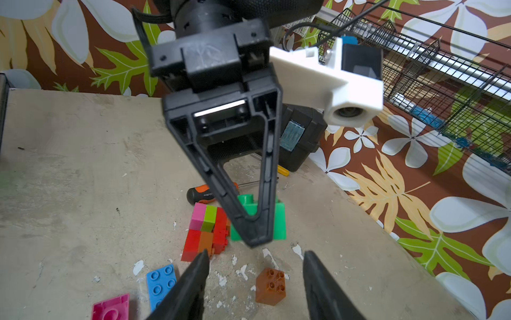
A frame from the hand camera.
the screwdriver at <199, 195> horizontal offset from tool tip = left 10.3 cm
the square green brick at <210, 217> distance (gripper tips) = 22.5 cm
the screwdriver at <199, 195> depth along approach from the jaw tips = 20.4 cm
